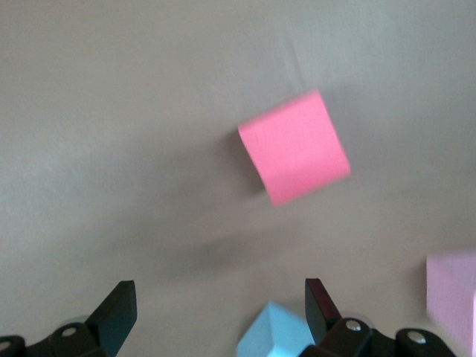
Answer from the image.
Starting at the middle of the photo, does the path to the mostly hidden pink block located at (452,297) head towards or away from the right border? towards
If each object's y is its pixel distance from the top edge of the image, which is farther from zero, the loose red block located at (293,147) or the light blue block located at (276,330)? the light blue block
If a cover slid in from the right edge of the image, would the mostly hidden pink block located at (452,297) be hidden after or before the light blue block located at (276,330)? before
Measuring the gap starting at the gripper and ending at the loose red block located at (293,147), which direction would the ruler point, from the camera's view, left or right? right
